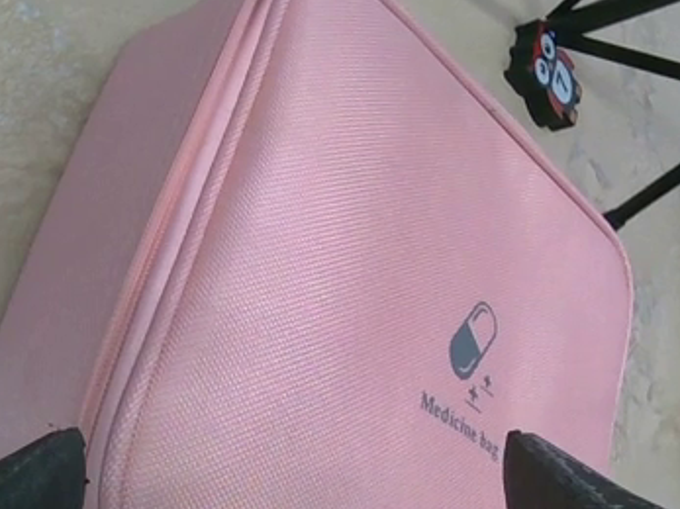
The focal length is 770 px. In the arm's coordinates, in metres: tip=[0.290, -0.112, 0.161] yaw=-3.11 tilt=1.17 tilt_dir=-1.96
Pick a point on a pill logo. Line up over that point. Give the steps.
Pill logo: at (471, 341)
Where the gripper would land: (138, 444)
Offset right in the picture ~ 0.134 m
Offset up in the picture ~ 0.038 m
Picture right, in the arm's axes = (cos(yaw), sin(yaw)) = (cos(-3.11), sin(-3.11)) = (-1.000, -0.032)
Picture up, in the arm's axes = (-sin(yaw), cos(yaw)) = (0.032, -1.000)
Move = offset right * picture right + offset up * picture up = 0.134 * (-1.000, -0.032) + 0.038 * (0.032, -1.000) = (-0.133, -0.042) m
Goal = tip + move = (0.290, -0.112) + (-0.133, -0.042) = (0.157, -0.154) m
Distance to move = sqrt((-0.133)**2 + (-0.042)**2) = 0.139 m
Already lined up (within 0.02 m)? 0.139 >= 0.02, so no
